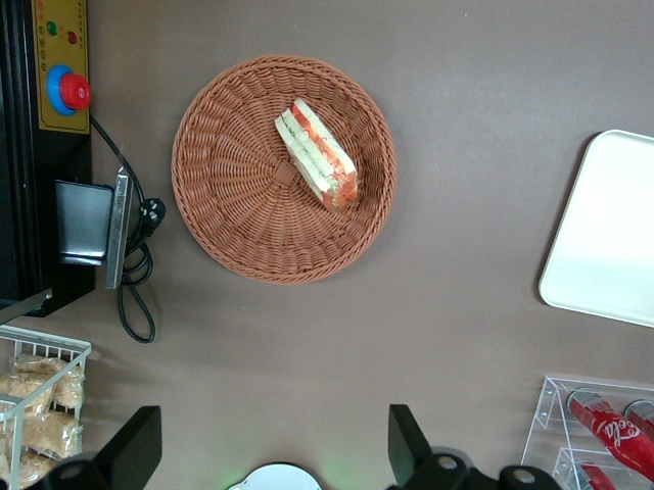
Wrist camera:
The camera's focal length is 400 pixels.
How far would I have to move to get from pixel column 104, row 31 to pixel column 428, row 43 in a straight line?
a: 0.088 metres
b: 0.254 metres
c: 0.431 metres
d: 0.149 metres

c

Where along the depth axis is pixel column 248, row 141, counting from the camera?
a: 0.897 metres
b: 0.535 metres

b

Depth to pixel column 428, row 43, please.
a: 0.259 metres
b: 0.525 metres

b

